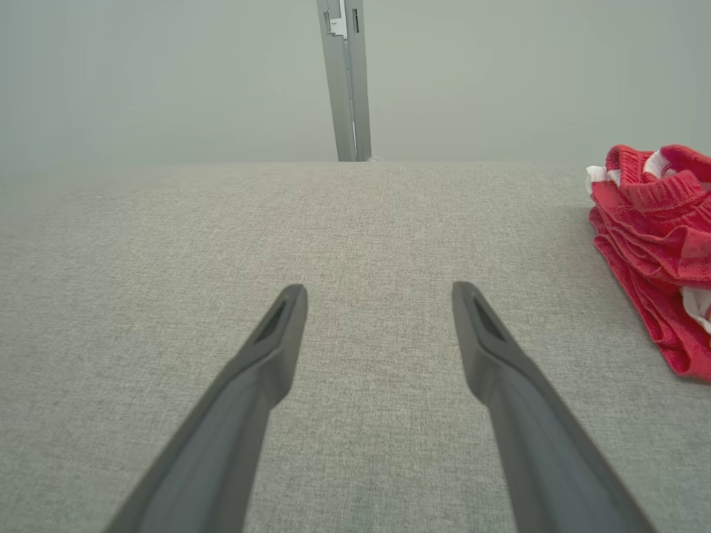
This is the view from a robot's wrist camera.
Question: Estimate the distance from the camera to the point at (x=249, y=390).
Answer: 7.6 centimetres

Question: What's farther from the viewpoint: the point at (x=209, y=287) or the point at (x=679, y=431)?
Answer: The point at (x=209, y=287)

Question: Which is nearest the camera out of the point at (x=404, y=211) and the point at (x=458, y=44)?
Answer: The point at (x=404, y=211)

